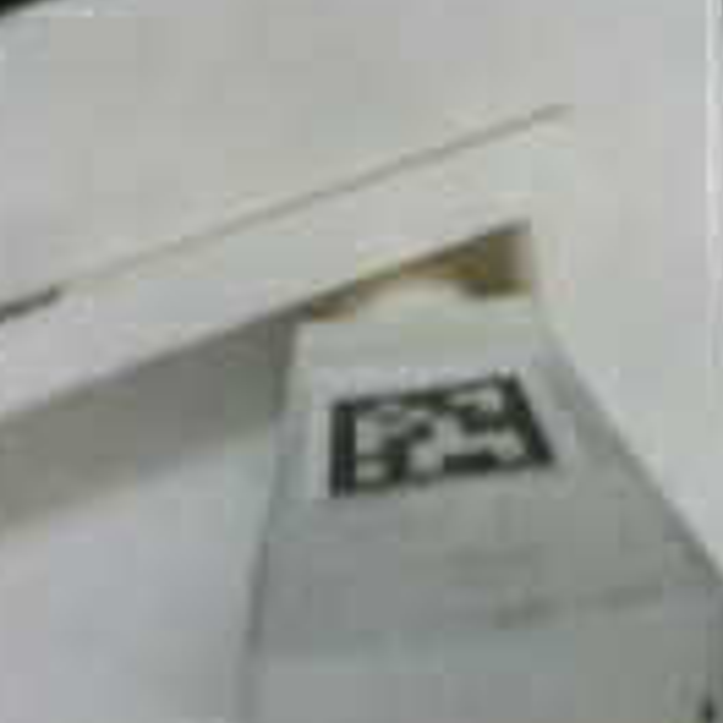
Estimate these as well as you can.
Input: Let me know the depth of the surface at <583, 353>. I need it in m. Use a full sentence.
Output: From where the picture was taken, the surface at <583, 353> is about 0.116 meters away.
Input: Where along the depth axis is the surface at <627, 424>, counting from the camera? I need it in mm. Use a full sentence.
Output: The distance from the camera to the surface at <627, 424> is 117 millimeters.
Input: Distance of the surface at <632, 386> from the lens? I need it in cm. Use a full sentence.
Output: The distance between the lens and the surface at <632, 386> is 11.6 centimeters.
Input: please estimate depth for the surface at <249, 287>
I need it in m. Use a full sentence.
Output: In camera coordinates, the surface at <249, 287> has a depth of 0.119 meters.
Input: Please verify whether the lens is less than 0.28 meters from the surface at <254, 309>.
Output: yes
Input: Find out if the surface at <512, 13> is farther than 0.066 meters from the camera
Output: yes
